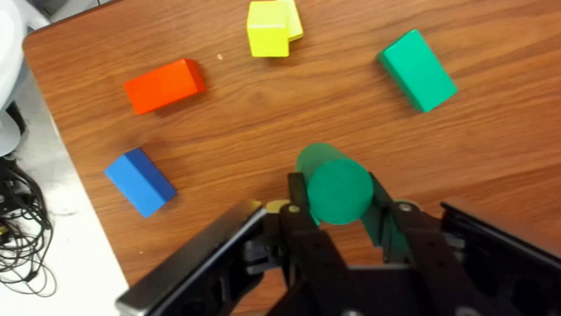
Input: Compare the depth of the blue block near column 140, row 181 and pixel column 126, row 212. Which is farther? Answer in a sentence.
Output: Pixel column 126, row 212 lies farther out.
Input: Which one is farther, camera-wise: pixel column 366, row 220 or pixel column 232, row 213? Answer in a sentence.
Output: The farther one is pixel column 366, row 220.
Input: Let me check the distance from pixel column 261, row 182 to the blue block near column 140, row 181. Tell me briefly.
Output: Estimated: 11.1 cm.
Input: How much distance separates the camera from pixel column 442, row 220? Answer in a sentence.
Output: Pixel column 442, row 220 sits about 12.5 cm away.
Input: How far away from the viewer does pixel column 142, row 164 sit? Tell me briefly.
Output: Looks like 30.2 cm.
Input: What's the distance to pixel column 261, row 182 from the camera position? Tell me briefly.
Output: Roughly 31.3 cm.
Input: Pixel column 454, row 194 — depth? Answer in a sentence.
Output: I'd say 29.7 cm.
